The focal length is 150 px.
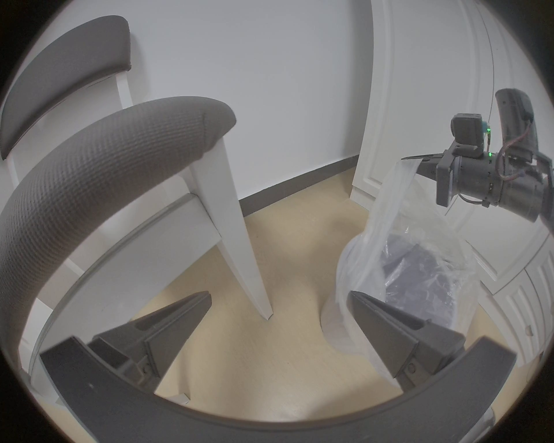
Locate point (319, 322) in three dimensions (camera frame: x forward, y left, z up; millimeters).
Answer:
(343, -113, -267)

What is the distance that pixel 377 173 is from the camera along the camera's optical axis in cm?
51.5

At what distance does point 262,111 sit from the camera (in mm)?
430

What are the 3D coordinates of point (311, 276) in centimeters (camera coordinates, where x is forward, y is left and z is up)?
(44.4, -10.8, -17.0)

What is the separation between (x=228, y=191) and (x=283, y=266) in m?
0.414

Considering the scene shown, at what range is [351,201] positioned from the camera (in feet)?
2.288

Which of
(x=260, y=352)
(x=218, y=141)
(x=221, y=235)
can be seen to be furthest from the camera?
(x=260, y=352)

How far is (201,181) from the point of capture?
7.9 cm

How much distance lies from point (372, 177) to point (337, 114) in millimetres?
376

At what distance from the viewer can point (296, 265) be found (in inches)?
18.72

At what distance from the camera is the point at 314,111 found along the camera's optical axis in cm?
53.7

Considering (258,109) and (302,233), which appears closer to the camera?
(258,109)

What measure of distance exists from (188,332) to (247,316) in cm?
35.7

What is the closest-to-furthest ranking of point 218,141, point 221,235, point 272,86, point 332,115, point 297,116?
1. point 218,141
2. point 221,235
3. point 272,86
4. point 297,116
5. point 332,115

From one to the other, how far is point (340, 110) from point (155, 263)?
2.913 ft

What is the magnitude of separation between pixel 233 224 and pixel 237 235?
0.60 inches

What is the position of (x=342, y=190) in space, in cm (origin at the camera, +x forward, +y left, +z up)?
(77.3, -36.2, 17.6)

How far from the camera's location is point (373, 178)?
544 millimetres

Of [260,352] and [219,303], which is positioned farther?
[219,303]

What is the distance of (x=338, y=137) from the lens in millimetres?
719

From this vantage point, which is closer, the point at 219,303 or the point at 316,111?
the point at 219,303

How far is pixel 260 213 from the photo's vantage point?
0.668 meters

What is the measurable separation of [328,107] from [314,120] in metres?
0.114
